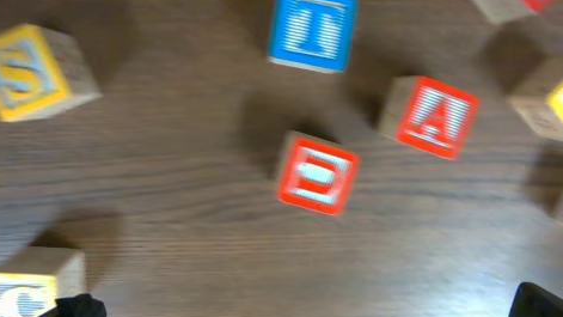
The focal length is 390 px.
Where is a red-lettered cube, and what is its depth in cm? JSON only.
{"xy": [317, 164], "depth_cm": 17.1}
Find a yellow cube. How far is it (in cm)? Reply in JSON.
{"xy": [28, 68], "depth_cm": 15.3}
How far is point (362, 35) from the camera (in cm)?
19.0
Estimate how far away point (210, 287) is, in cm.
21.3
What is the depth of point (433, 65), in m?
0.20
